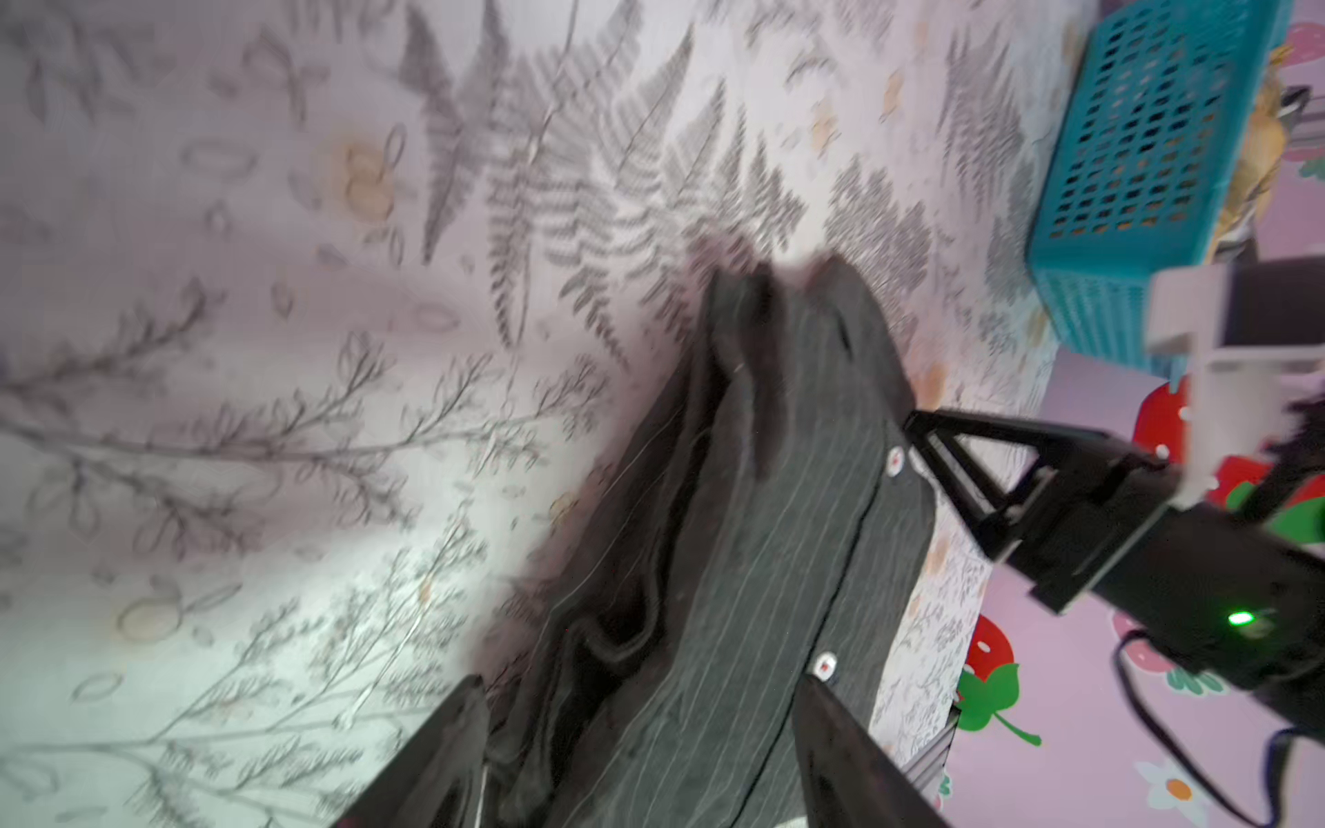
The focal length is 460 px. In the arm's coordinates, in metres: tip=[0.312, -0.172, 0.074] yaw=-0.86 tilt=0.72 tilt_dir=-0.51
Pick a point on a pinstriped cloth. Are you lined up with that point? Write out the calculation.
Pinstriped cloth: at (747, 562)
Where the gripper would land, going straight down: (505, 570)
Error right in the picture ≈ 0.062 m
Error up in the picture ≈ 0.000 m
Picture right, in the arm's axes = (cos(yaw), sin(yaw)) = (cos(-0.86), sin(-0.86)) = (0.652, -0.758)
Picture up, in the arm's axes = (-sin(yaw), cos(yaw)) = (0.758, 0.652)
Move = error right × picture right + error up × picture up = 0.062 × (0.652, -0.758) + 0.000 × (0.758, 0.652) = (0.040, -0.047) m
New position = tip + move = (0.312, -0.172) + (0.040, -0.047) = (0.352, -0.219) m
Distance to move = √(0.040² + (-0.047)²) = 0.062 m
Lined up (within 0.02 m)? 0.062 ≥ 0.02, so no
